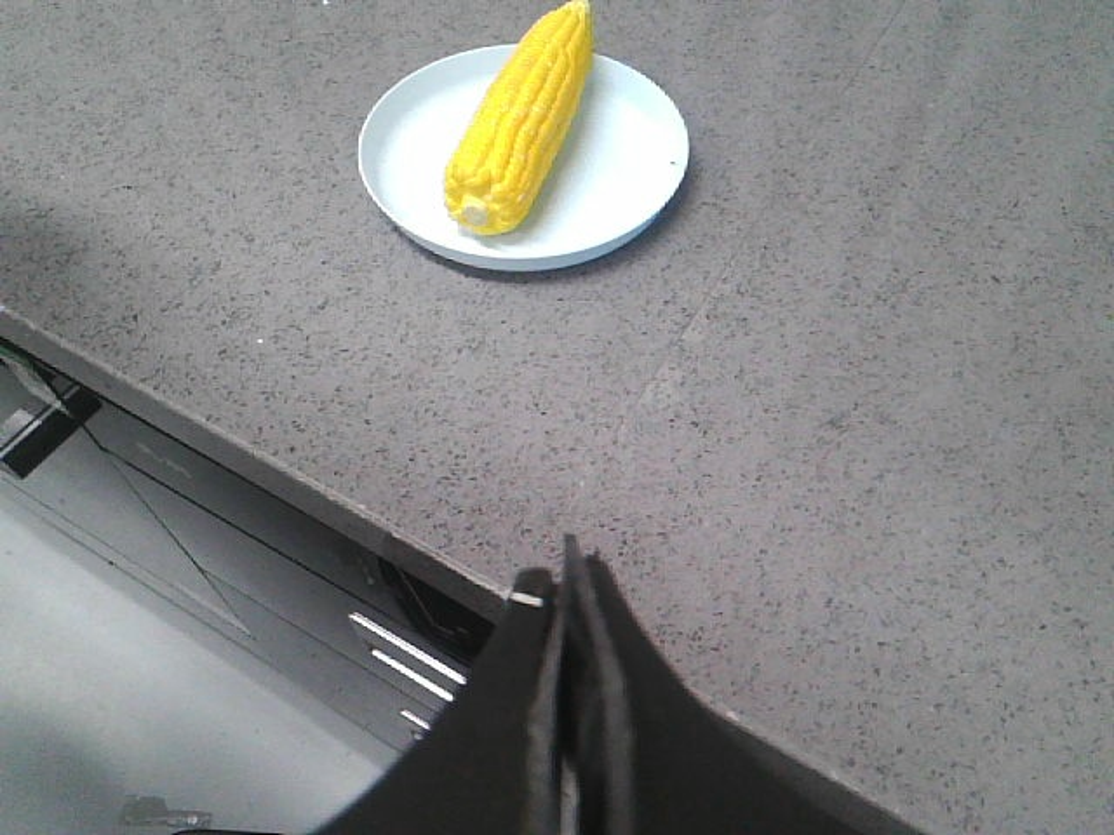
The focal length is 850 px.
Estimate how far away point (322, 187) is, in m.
0.489
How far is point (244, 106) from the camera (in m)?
0.531
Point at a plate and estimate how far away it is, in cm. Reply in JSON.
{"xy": [620, 164], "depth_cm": 49.7}
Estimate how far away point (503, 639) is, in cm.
9.2
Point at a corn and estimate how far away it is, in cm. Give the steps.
Position in the image: (500, 164)
Edges: (487, 94), (565, 133)
Apparent size = √((565 − 487)² + (133 − 94)²) = 87 px
Physical size ≈ 4.7 cm
Depth = focal length × physical size ÷ apparent size = 850 × 4.7 ÷ 87 = 45.9 cm
